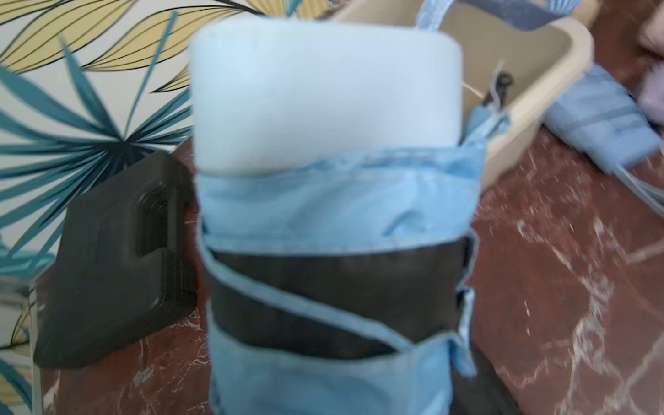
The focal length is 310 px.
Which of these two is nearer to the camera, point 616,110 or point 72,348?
point 616,110

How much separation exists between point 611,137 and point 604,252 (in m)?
0.10

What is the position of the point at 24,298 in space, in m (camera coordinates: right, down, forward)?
(-0.549, 0.150, 0.569)

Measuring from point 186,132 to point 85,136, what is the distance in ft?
0.50

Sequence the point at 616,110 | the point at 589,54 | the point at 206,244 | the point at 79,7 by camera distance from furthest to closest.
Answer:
the point at 79,7
the point at 616,110
the point at 589,54
the point at 206,244

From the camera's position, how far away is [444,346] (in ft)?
0.24

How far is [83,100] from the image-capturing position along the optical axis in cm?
46.4

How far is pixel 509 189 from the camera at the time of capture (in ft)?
1.08

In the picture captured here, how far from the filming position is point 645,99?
281mm

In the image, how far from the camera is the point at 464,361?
8.5 cm

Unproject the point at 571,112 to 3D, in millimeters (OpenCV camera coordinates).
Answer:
(245, -91, 305)

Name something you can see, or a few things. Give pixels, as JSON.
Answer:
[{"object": "umbrella", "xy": [334, 191]}]

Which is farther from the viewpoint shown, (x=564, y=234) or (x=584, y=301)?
(x=564, y=234)

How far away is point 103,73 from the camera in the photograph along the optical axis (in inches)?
18.06

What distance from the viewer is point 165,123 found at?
1.824 feet

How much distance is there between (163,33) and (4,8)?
0.17m

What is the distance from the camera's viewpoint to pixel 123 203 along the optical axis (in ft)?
1.44

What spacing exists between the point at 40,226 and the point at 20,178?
0.09 metres
